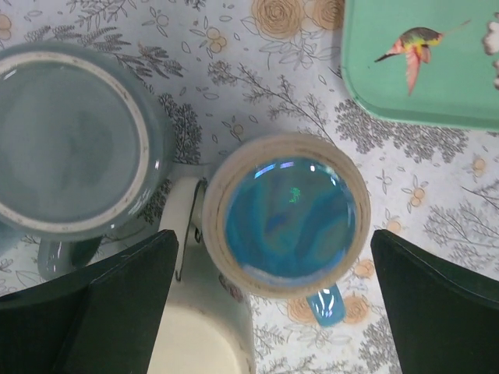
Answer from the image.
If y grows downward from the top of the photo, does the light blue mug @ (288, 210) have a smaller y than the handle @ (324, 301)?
Yes.
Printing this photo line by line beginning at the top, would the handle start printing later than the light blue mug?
Yes.
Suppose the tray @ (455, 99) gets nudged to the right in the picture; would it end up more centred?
No.
